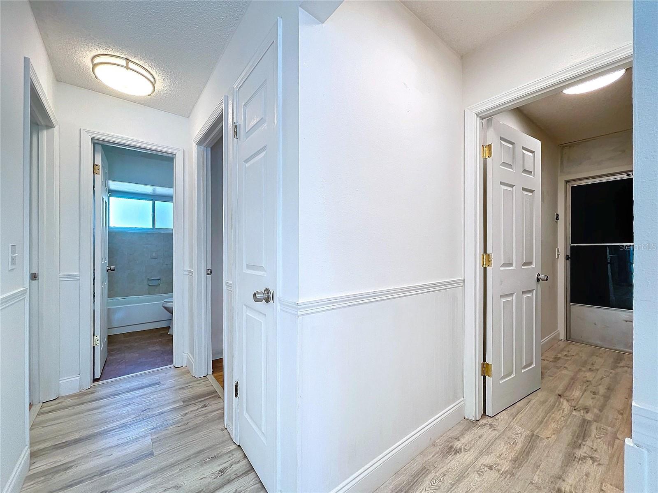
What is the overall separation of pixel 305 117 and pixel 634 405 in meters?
1.19

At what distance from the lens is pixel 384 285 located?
4.81ft

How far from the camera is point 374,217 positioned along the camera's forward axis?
1.41m

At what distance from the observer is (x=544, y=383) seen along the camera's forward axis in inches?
97.5

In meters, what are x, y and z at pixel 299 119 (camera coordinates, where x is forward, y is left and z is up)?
(1.15, 0.12, 0.50)

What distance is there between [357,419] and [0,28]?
7.49 ft

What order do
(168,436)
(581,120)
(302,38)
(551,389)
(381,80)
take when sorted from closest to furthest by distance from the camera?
(302,38)
(381,80)
(168,436)
(551,389)
(581,120)

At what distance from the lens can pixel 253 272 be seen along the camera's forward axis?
1498mm

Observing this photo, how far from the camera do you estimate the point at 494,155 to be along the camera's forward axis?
1.97 metres

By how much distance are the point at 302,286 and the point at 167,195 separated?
4682mm

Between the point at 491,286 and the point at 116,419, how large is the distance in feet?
8.76

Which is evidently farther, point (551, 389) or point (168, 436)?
point (551, 389)

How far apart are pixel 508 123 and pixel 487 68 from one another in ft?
2.89

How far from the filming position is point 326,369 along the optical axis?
1.23 meters

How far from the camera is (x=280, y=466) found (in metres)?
1.26

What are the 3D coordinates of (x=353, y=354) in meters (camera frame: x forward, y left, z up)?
(1.33, -0.11, -0.49)

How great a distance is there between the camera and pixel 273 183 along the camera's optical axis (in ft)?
4.24

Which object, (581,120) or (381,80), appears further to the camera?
(581,120)

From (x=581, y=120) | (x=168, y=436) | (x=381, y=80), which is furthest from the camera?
(x=581, y=120)

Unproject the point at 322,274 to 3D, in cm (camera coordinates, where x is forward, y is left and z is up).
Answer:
(122, 3, -12)

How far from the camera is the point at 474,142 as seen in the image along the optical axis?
192cm

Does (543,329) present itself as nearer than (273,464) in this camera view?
No

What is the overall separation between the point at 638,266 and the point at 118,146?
3.27 metres
